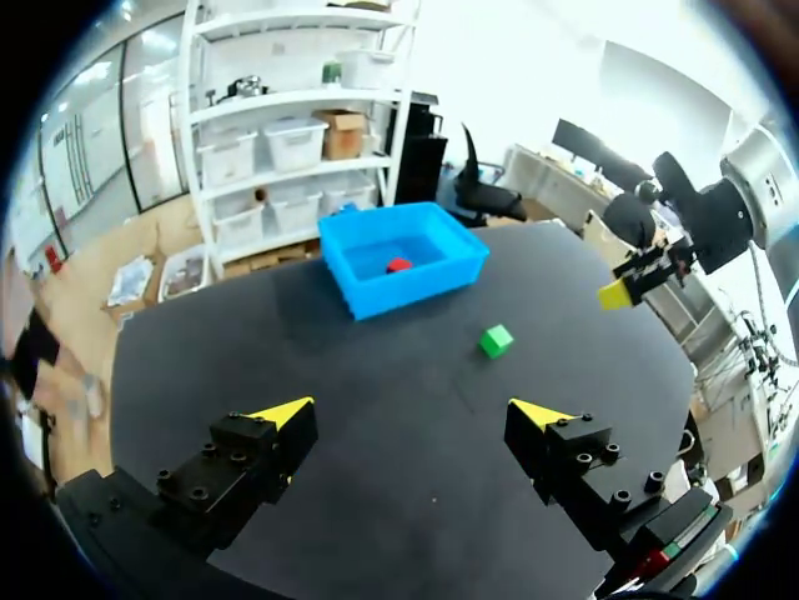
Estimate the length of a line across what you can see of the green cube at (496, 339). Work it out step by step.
Physical span ≈ 4.5 cm
Endpoints: (483, 353), (506, 330)
Apparent span = √((506 - 483)² + (353 - 330)²) = 33 px
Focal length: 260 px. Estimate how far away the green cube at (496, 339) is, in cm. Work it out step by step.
Depth = focal length · physical span / apparent span = 260 · 4.5 / 33 = 35.5 cm
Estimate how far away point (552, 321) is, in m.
0.421
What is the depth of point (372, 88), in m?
0.991
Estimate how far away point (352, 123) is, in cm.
106.8
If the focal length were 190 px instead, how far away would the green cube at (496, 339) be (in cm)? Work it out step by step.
Depth = focal length · physical span / apparent span = 190 · 4.5 / 33 = 25.9 cm
